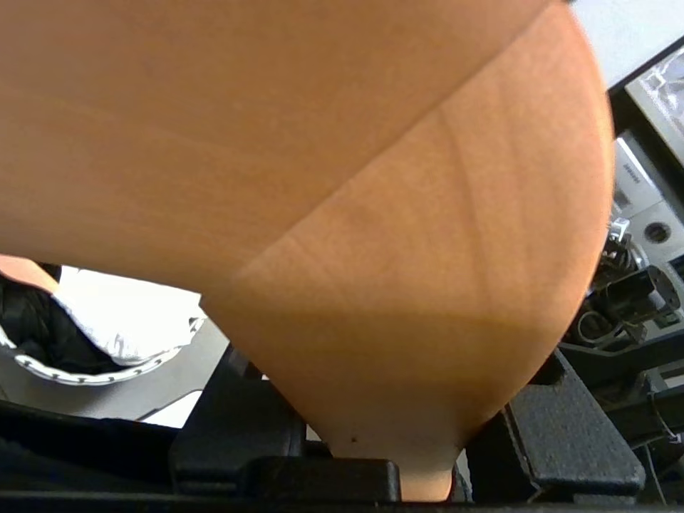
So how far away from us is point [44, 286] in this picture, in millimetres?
~759 mm.
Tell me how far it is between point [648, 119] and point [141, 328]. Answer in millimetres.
~1439 mm.
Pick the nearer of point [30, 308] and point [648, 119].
Point [30, 308].
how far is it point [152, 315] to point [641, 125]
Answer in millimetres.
~1409 mm.
